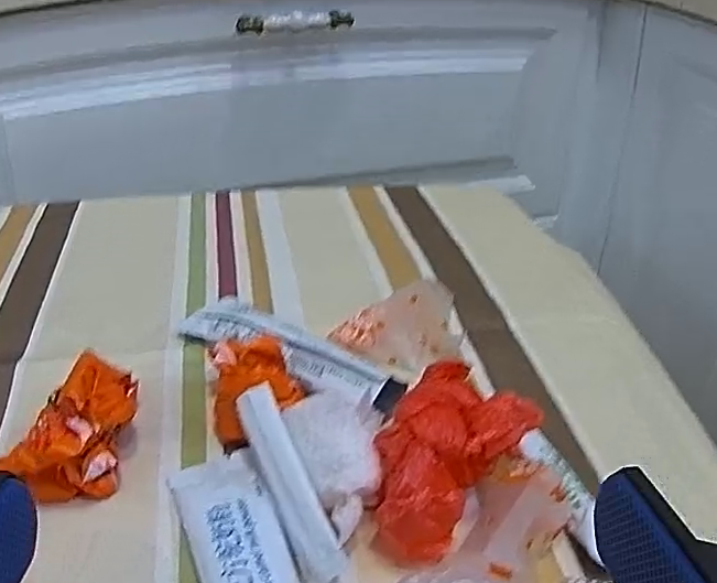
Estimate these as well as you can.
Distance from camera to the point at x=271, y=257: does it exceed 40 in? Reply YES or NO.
NO
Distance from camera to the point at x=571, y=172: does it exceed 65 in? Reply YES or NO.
NO
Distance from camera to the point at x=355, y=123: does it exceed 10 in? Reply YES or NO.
YES
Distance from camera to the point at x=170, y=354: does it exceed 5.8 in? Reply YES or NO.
YES
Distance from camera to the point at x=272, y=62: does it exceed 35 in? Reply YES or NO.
NO
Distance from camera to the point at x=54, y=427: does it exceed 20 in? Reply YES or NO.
NO
